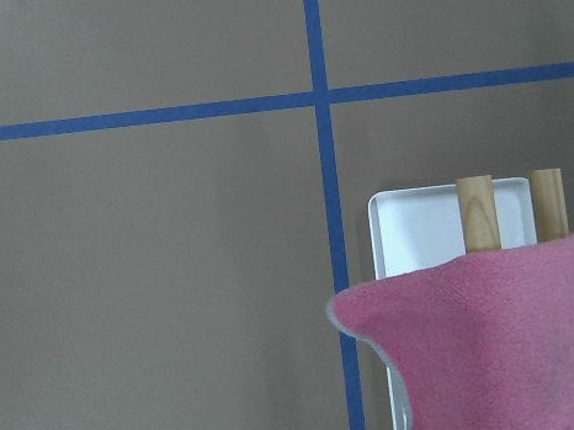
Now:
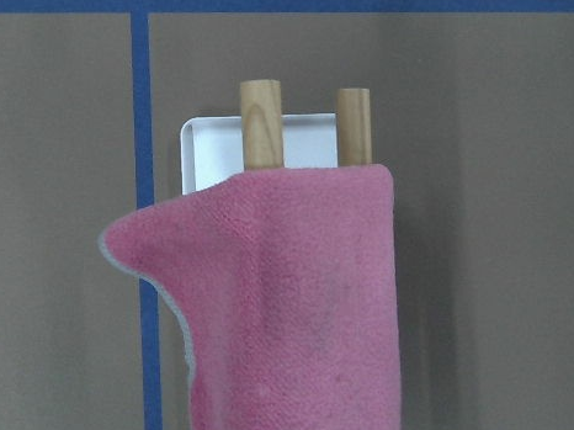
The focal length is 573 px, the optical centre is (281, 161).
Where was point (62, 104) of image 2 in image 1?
[264, 188]
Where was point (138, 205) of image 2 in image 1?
[334, 271]
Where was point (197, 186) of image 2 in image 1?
[385, 252]
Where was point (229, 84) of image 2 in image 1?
[406, 159]
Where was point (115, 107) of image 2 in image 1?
[308, 188]
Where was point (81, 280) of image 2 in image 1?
[291, 340]
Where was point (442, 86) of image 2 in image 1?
out of view
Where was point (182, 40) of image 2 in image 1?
[361, 124]
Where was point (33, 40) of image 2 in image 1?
[237, 136]
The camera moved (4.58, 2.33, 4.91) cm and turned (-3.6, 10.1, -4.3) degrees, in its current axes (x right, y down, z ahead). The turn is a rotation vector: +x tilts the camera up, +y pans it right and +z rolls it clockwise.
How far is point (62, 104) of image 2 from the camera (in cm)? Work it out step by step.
Match in image 1: (264, 188)
Lens distortion: small
Corrected for the turn = (264, 188) rotated by (3.6, -10.1, 4.3) degrees = (161, 147)
Parallax in x = 161 − 62 = 99 px
Pixels from centre = 161 − 281 = -120 px
Depth = (focal length × move right − pixels from centre × move ahead) / parallax = (573 × 4.58 − (-120) × 4.91) / 99 = (2624.34 − (-589.2)) / 99 = 3213.54 / 99 = 32.5 cm
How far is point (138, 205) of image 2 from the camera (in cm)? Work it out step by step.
Match in image 1: (334, 271)
Lens distortion: small
Corrected for the turn = (334, 271) rotated by (3.6, -10.1, 4.3) degrees = (226, 234)
Parallax in x = 226 − 138 = 88 px
Pixels from centre = 226 − 281 = -55 px
Depth = (focal length × move right − pixels from centre × move ahead) / parallax = (573 × 4.58 − (-55) × 4.91) / 88 = (2624.34 − (-270.05)) / 88 = 2894.39 / 88 = 32.9 cm
